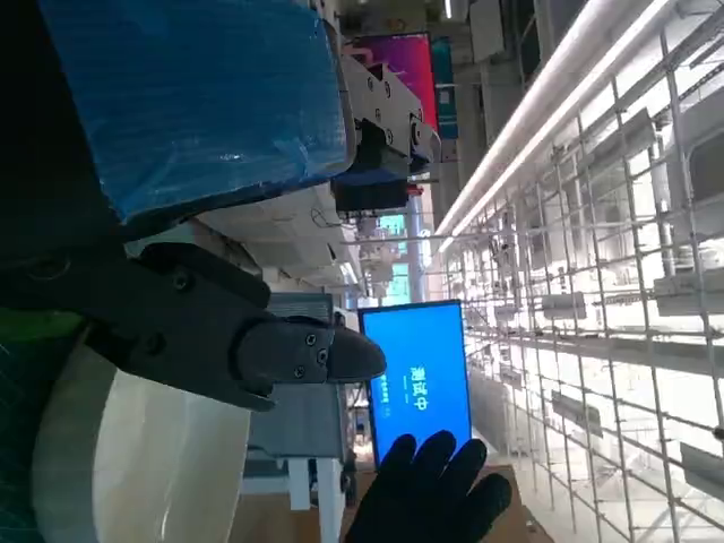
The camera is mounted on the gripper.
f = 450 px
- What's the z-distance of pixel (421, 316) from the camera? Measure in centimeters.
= 136.3
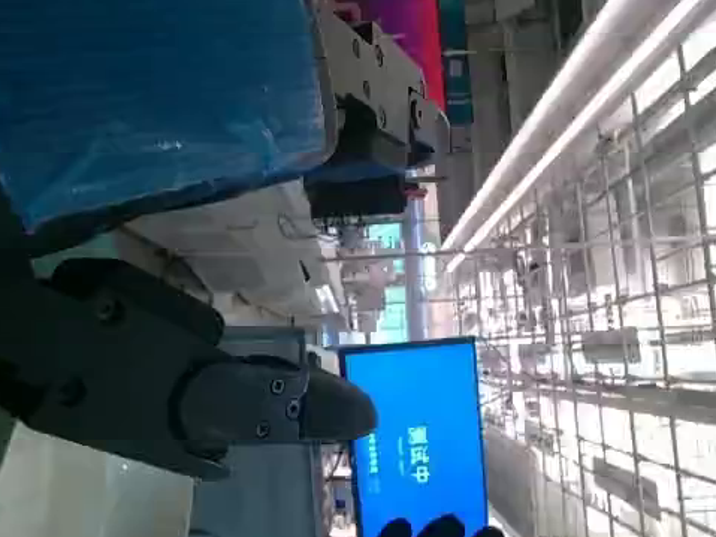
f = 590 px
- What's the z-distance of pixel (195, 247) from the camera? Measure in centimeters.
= 283.1
